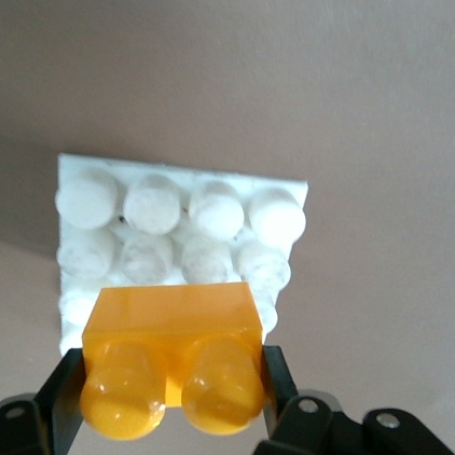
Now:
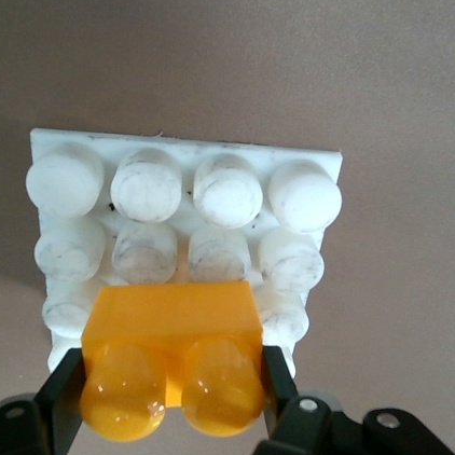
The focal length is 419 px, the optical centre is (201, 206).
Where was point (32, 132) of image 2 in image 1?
[60, 156]
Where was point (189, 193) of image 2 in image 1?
[185, 211]
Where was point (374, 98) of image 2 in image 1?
[334, 141]
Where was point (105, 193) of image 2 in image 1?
[117, 208]
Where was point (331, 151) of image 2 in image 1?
[299, 180]
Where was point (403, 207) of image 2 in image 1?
[356, 226]
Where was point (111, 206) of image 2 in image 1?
[121, 219]
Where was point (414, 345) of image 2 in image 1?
[365, 339]
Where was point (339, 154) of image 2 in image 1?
[305, 183]
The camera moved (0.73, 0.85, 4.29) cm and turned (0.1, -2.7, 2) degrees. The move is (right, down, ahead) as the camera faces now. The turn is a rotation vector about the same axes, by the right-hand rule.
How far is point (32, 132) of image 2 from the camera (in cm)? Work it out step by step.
Same point in image 1: (60, 156)
Lens distortion: small
Without the rotation = (60, 156) rotated by (-0.1, 2.7, -2) degrees = (80, 162)
Parallax in x = 80 - 32 = 48 px
Pixels from centre = 80 - 201 = -121 px
Depth = (focal length * move right - pixels from centre * move ahead) / parallax = (419 * 0.73 - (-121) * 4.29) / 48 = (305.87 - (-519.09)) / 48 = 824.96 / 48 = 17.2 cm
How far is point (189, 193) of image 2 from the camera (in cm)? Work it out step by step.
Same point in image 1: (185, 211)
Lens distortion: small
Without the rotation = (185, 211) rotated by (-0.1, 2.7, -2) degrees = (205, 212)
Parallax in y = 212 - 193 = 19 px
Pixels from centre = 212 - 206 = 6 px
Depth = (focal length * move down - pixels from centre * move ahead) / parallax = (419 * 0.85 - 6 * 4.29) / 19 = (356.15 - 25.74) / 19 = 330.41 / 19 = 17.4 cm
